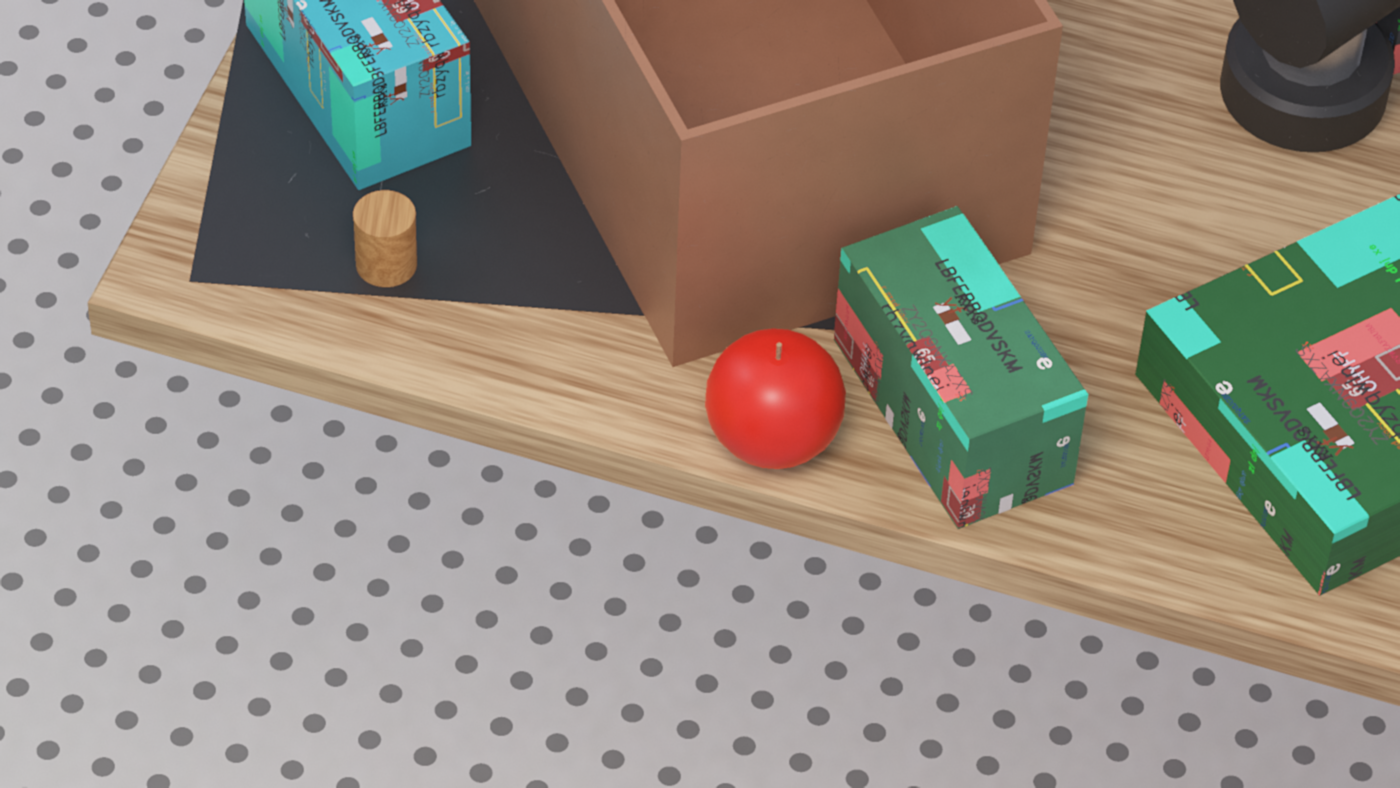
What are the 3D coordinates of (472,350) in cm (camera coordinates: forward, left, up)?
(217.1, 11.4, 2.2)

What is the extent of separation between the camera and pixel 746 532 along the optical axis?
123.25 inches

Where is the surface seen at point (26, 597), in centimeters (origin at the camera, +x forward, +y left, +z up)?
(307.6, 47.8, -14.5)

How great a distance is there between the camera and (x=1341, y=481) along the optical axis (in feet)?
6.791

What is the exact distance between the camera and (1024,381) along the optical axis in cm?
207.5

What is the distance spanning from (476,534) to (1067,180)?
961 millimetres

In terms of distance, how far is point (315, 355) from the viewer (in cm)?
216.6

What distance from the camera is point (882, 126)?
209.0cm

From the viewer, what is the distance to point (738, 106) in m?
2.275

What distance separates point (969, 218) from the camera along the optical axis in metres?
2.176

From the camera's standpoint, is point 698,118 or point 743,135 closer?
point 743,135

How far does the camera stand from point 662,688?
304.3cm

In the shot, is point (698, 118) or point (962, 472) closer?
point (962, 472)

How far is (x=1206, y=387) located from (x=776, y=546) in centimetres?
103.9

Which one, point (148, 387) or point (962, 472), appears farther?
point (148, 387)

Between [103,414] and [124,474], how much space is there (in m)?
0.059

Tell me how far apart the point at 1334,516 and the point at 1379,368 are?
96 mm

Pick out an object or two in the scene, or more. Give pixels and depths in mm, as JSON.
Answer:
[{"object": "box", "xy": [959, 367], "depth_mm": 2079}]
